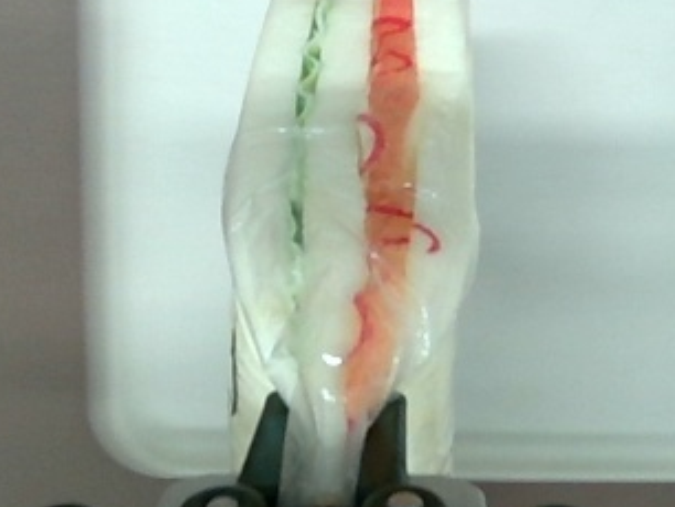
Question: Say the depth of point (510, 417). (in mm) A rough figure will do.
Answer: 405

Question: How much distance separates the camera from the sandwich at (351, 199)? (in mm) A rough figure will do.
Answer: 156

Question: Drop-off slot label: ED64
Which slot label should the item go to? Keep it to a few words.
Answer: Slot ED64

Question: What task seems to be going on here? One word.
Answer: Grasping

Question: How far from point (391, 400) is the sandwich at (351, 199)? (in mm) A rough figure will do.
Answer: 36

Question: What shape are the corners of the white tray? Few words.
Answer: Rounded

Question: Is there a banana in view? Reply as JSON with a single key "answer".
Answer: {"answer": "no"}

Question: Depth of point (673, 18) minus depth of point (351, 201)? (in mm) A rough figure will do.
Answer: 190

